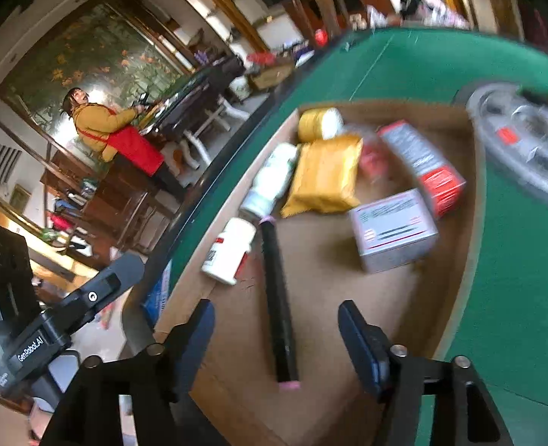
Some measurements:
Question: Tell me the distance from the camera to the red box seen at <423, 166>. In inches, please.
Answer: 4.7 inches

Question: Depth reading at the black tube seen at <279, 307>, in inches?
Answer: 5.8 inches

Question: Camera distance of the spot at <145, 203>, in inches?
Answer: 65.5 inches

Question: what's the real distance the red box seen at <423, 166> to the spot at <348, 430>
In inches, please.
Answer: 6.3 inches

Question: If you stretched a string from the black tube seen at <279, 307> straight to the white box seen at <393, 231>, how long would it be, in inches?
Answer: 3.5 inches

Question: whether the spot at <79, 247> is farther from the viewer than the spot at <348, 430>
Return a boolean.
Answer: true

Question: Depth reading at the white box seen at <393, 231>, in inches?
Answer: 4.0 inches

Question: closest to cam between the spot at <117, 88> and the spot at <385, 375>?
Answer: the spot at <385, 375>

